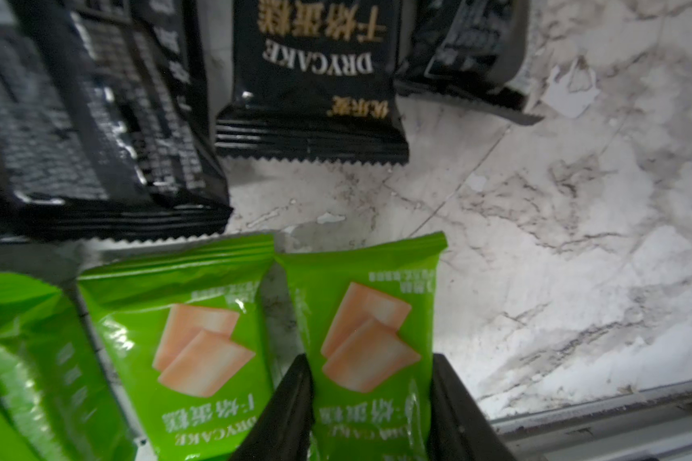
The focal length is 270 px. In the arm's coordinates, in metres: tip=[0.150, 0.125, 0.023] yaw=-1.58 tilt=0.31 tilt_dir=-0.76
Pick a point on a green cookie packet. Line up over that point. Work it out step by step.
Green cookie packet: at (42, 389)
Where the gripper would land: (365, 373)
Error right in the picture ≈ -0.092 m
Error up in the picture ≈ 0.010 m (as if seen from straight overhead; perspective puts the point's pixel below the landing spot)
Picture right, in the arm's axes = (cos(yaw), sin(yaw)) = (cos(-1.58), sin(-1.58)) = (-0.009, -1.000)
Picture up, in the arm's axes = (-sin(yaw), cos(yaw)) = (1.000, -0.009)
Move = error right * picture right + error up * picture up = -0.092 * (-0.009, -1.000) + 0.010 * (1.000, -0.009) = (0.011, 0.092) m
Target = tip + move = (0.150, 0.125) + (0.011, 0.092) = (0.161, 0.217) m
Distance to move = sqrt(0.011^2 + 0.092^2) = 0.093 m
Already lined up (within 0.02 m)? 0.093 >= 0.02, so no
